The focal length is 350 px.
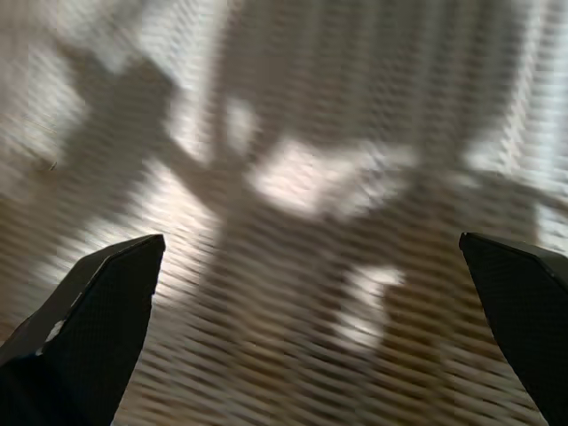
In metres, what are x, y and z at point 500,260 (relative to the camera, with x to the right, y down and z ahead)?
(0.056, 0.012, 0.088)

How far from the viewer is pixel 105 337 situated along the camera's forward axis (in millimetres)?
74

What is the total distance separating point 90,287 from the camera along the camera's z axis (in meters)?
0.072

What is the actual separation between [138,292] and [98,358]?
0.021 metres

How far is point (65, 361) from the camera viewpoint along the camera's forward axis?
0.061 meters

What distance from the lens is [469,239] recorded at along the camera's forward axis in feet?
0.334

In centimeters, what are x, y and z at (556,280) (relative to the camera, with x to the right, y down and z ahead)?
(5.5, 1.4, 6.9)

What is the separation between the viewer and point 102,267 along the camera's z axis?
78 mm

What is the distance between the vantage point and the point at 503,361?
12.9cm

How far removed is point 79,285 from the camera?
0.073 m

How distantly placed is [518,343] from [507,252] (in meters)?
0.022

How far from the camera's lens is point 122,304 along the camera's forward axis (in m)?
0.082

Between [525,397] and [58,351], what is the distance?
0.495ft

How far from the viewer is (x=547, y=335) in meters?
0.072

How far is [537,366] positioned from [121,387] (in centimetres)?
9.3

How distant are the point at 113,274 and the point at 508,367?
5.49 inches

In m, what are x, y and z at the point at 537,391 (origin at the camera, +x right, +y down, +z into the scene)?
(0.055, 0.039, 0.075)

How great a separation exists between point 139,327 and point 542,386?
0.309 ft
